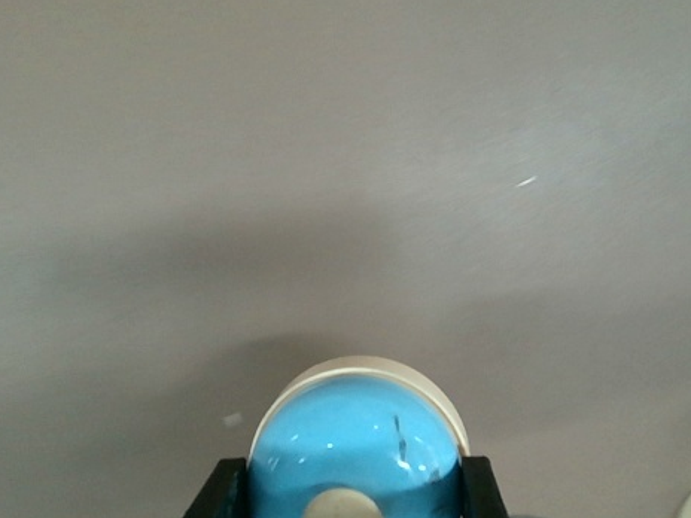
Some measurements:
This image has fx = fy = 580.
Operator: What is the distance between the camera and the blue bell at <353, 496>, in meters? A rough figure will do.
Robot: About 0.13 m.
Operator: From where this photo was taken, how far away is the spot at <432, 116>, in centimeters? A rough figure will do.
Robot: About 25 cm.
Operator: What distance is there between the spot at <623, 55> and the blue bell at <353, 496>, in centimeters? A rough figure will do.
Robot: About 21 cm.
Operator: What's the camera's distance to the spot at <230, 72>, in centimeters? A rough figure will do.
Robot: About 25 cm.
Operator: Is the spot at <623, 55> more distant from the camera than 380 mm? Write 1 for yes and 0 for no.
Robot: 0
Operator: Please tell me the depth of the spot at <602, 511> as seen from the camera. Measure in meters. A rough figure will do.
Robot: About 0.25 m.
